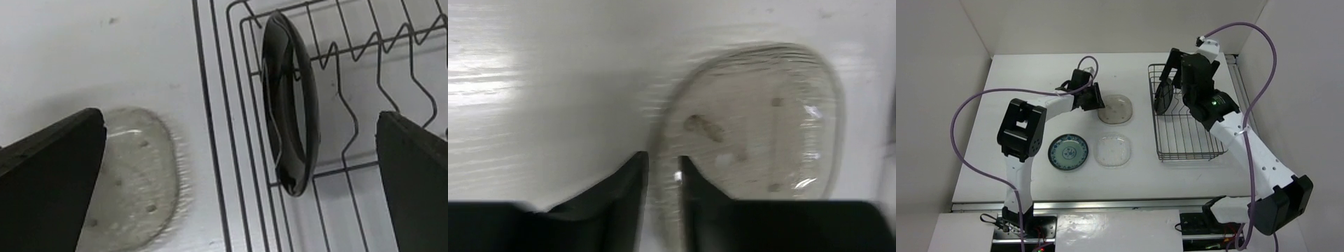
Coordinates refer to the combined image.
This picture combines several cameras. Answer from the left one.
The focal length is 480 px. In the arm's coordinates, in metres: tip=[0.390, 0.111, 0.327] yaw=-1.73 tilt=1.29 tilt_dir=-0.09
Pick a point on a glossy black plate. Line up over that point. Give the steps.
Glossy black plate: pixel (289, 103)
Going straight down, the gripper lands at: (341, 217)
Offset right in the picture ≈ -0.024 m
Offset up in the picture ≈ 0.075 m
Picture right, in the arm's axes = (cos(yaw), sin(yaw)) = (cos(-1.73), sin(-1.73)) = (-0.159, -0.987)
Picture up, in the arm's axes = (-sin(yaw), cos(yaw)) = (0.987, -0.159)
Move = offset right × picture right + offset up × picture up = -0.024 × (-0.159, -0.987) + 0.075 × (0.987, -0.159) = (0.078, 0.012) m
Goal = tip + move = (0.390, 0.111) + (0.078, 0.012) = (0.468, 0.123) m
Distance to move = √(0.078² + 0.012²) = 0.079 m
Lined up before moving (within 0.02 m)? 0.079 ≥ 0.02, so no
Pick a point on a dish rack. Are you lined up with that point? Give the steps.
Dish rack: pixel (221, 137)
Going straight down, the gripper lands at: (341, 217)
Offset right in the picture ≈ -0.113 m
Offset up in the picture ≈ 0.079 m
Picture right, in the arm's axes = (cos(yaw), sin(yaw)) = (cos(-1.73), sin(-1.73)) = (-0.159, -0.987)
Picture up, in the arm's axes = (-sin(yaw), cos(yaw)) = (0.987, -0.159)
Move = offset right × picture right + offset up × picture up = -0.113 × (-0.159, -0.987) + 0.079 × (0.987, -0.159) = (0.096, 0.099) m
Goal = tip + move = (0.390, 0.111) + (0.096, 0.099) = (0.486, 0.210) m
Distance to move = √(0.096² + 0.099²) = 0.138 m
Lined up (within 0.02 m)? 0.138 ≥ 0.02, so no
